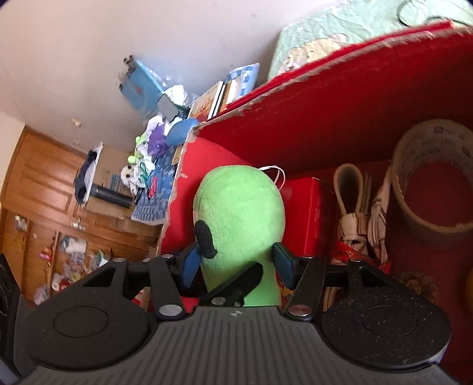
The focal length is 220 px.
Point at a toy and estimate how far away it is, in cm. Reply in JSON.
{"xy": [239, 219], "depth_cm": 14.0}
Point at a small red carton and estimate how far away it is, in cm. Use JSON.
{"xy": [313, 213], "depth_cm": 18.7}
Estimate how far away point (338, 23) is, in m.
0.308
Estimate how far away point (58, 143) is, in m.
1.772
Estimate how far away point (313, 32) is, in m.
0.353
